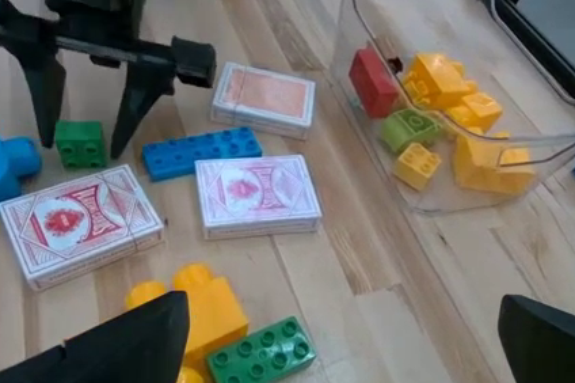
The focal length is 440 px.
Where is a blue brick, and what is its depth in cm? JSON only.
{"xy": [171, 156], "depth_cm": 36.3}
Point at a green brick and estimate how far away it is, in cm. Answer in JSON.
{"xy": [273, 353], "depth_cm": 28.1}
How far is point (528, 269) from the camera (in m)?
0.389
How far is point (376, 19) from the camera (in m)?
0.571
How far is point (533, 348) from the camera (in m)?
0.094
